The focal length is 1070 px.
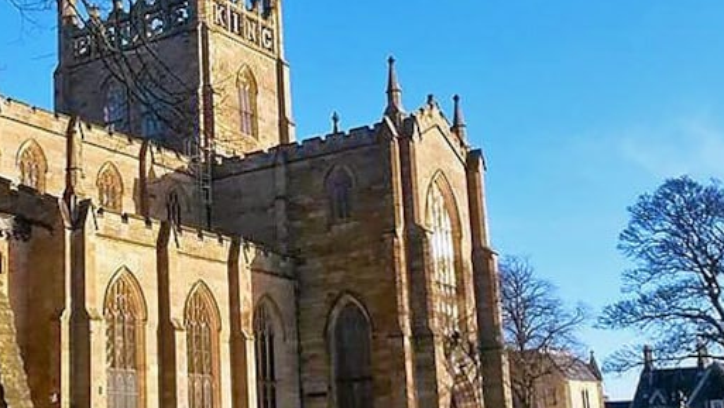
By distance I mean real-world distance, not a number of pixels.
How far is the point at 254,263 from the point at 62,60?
15.1 metres

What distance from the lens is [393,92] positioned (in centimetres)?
4387

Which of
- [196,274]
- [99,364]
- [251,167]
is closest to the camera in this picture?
[99,364]

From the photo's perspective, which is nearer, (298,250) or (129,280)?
(129,280)

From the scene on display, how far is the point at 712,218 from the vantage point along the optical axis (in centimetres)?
4200

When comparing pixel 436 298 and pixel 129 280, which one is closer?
pixel 129 280

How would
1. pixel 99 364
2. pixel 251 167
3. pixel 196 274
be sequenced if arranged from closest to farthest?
1. pixel 99 364
2. pixel 196 274
3. pixel 251 167

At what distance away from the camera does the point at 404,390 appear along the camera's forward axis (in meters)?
39.6

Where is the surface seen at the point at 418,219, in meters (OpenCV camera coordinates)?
(2.17, 0.62, 42.44)

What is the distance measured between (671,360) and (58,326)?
2244cm

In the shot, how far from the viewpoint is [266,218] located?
146 feet

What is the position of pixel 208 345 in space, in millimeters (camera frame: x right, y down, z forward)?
(-5479, 5037, 37585)

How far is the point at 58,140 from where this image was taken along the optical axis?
127 feet

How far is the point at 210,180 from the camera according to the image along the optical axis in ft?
153

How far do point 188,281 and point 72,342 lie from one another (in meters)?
6.82

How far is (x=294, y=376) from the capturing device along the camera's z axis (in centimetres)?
4176

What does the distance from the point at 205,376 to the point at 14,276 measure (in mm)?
8820

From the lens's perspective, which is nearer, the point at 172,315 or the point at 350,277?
the point at 172,315

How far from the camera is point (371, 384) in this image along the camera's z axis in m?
41.2

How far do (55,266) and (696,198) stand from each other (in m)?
24.6

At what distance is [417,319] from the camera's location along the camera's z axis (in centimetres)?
4106

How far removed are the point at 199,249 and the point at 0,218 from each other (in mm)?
8389

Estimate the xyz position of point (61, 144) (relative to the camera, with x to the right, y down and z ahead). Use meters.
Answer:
(-11.21, -2.23, 38.89)
